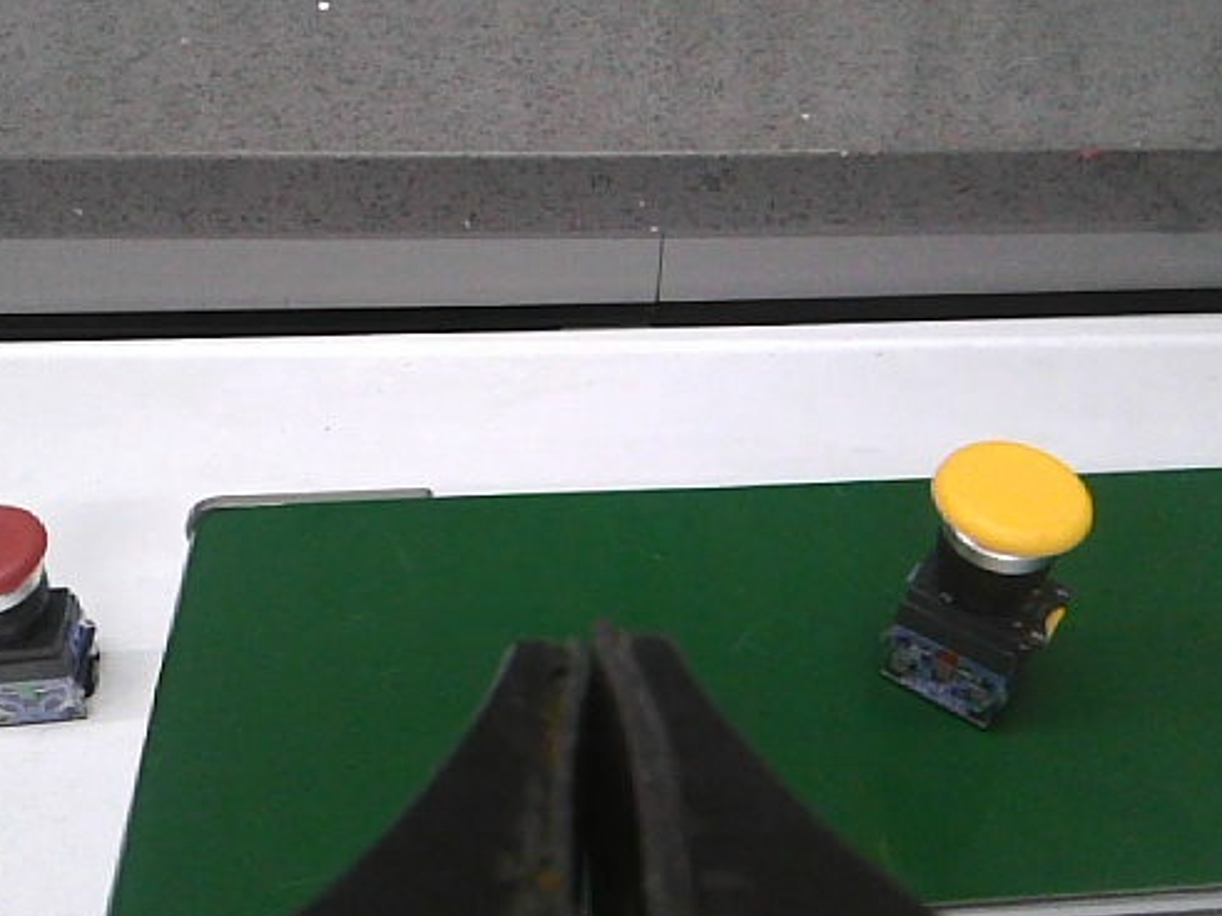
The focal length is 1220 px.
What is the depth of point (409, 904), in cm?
7.0
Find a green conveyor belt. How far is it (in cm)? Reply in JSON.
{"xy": [1185, 743], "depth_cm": 34.0}
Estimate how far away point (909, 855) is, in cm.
31.5
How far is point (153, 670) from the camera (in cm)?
44.0
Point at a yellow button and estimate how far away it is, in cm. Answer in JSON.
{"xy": [1004, 494], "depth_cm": 31.7}
